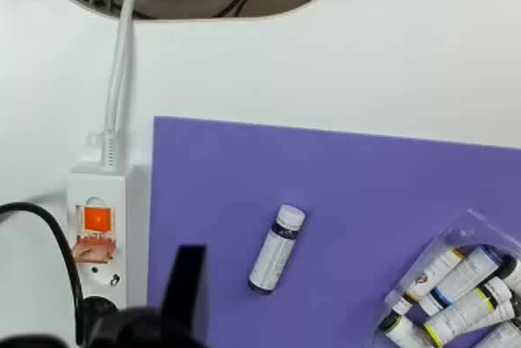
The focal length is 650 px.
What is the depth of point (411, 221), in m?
0.56
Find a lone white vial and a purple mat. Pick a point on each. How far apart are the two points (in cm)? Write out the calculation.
Lone white vial: pixel (274, 250), depth ≈ 54.8 cm
Purple mat: pixel (225, 159), depth ≈ 54.9 cm
Difference across the image ≈ 8.7 cm
Depth difference = 54.9 - 54.8 = 0.1 cm
Distance = sqrt(difference across the image^2 + depth difference^2) = sqrt(8.7^2 + 0.1^2) = 8.7 cm
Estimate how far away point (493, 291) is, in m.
0.54
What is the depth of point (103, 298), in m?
0.55
